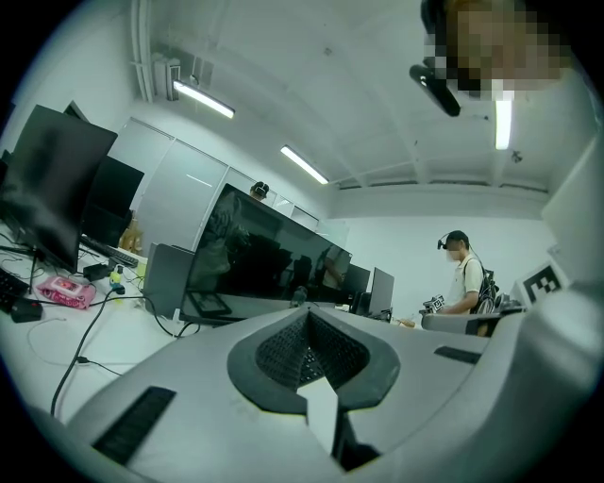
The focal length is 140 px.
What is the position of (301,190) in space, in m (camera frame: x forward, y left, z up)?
(3.351, 0.055, 1.211)

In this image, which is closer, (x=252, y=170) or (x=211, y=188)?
(x=211, y=188)

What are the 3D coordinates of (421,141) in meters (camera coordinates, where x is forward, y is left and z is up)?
(1.663, -1.925, 1.609)

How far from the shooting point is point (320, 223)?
3.879m

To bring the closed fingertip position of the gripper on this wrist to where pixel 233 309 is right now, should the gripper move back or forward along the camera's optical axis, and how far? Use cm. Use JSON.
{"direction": "forward", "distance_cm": 23.3}

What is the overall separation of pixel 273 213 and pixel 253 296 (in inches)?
9.49

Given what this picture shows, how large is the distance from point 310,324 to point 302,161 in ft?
9.082

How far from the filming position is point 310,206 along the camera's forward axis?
11.646 ft

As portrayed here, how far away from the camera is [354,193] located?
3.683 meters

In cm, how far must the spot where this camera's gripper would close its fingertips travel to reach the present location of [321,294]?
48.4

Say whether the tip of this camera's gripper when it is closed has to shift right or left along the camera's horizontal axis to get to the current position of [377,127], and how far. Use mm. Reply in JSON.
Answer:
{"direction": "right", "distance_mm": 1219}

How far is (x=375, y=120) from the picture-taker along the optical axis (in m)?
1.759

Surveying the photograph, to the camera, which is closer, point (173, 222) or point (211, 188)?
point (173, 222)

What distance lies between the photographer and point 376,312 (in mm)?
944

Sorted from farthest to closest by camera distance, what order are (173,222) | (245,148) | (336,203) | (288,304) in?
1. (336,203)
2. (245,148)
3. (173,222)
4. (288,304)

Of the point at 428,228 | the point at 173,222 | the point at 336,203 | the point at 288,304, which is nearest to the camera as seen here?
the point at 288,304

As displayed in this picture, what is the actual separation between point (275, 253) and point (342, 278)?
14.75 inches

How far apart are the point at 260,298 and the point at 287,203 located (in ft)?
9.720

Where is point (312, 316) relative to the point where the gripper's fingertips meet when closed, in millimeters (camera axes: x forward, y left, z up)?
(-13, 1, -3)

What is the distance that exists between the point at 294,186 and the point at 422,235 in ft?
9.294

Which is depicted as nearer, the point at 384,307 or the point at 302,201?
the point at 384,307

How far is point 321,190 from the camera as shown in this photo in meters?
3.715

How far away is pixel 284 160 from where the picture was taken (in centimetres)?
297.1

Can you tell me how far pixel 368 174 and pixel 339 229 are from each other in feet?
5.214

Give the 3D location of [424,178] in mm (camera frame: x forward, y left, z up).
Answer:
(2274, -2456, 1252)

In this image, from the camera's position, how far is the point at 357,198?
3563mm

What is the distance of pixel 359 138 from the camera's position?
2.235m
